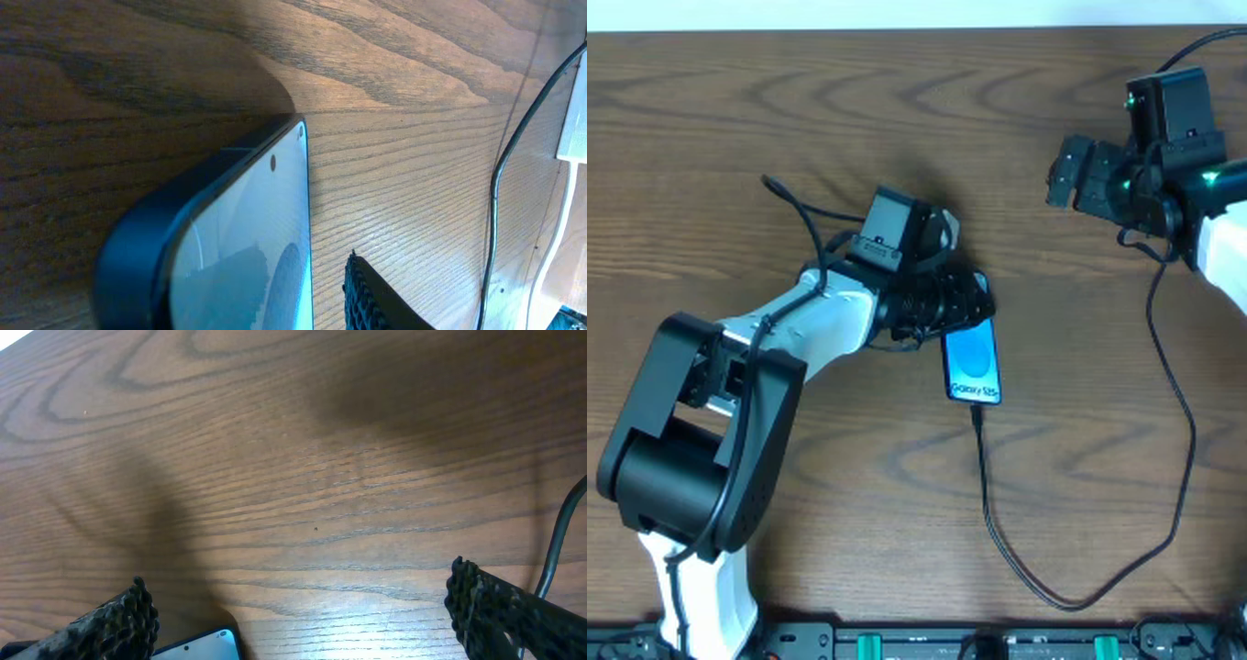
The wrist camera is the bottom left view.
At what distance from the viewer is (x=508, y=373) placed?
18.5 cm

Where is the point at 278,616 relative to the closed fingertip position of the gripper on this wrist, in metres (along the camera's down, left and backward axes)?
(0.061, 0.009, -0.137)

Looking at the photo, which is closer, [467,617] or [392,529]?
[467,617]

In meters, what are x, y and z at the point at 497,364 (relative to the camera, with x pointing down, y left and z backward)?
(-0.083, -0.132, -0.188)

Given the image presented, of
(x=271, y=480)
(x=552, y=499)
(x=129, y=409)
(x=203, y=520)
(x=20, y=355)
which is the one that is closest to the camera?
(x=552, y=499)

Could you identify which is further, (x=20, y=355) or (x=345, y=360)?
(x=20, y=355)

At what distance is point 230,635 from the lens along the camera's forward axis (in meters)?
0.23

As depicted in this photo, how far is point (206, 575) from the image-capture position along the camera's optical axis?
255mm

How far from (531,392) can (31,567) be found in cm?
49.2

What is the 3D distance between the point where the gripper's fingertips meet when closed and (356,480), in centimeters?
13.7

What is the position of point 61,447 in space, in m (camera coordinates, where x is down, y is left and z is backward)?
(-0.051, 0.253, -0.325)

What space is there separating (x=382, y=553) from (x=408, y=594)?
3.1 cm

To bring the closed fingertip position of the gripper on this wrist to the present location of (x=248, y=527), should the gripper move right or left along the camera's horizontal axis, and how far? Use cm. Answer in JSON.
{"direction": "left", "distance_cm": 3.4}

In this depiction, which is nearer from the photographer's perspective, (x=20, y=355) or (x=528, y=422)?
(x=528, y=422)

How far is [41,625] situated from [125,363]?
29.9 cm

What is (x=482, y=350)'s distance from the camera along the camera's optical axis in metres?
0.19

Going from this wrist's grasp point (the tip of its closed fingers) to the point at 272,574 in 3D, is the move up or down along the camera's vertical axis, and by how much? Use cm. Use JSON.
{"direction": "down", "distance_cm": 2.9}

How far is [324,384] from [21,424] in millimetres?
368

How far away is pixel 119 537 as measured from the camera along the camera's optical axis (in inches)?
11.46

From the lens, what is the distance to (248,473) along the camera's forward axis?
245 mm

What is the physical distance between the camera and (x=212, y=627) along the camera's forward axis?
0.25 metres

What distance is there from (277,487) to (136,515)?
14.9 cm

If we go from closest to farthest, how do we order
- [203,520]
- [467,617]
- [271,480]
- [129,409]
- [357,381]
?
1. [467,617]
2. [357,381]
3. [271,480]
4. [203,520]
5. [129,409]

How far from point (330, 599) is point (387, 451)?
114 millimetres

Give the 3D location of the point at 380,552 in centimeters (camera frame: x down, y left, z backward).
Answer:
(4.1, -6.3, -20.8)

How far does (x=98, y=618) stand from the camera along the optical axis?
0.07 m

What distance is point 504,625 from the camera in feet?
0.22
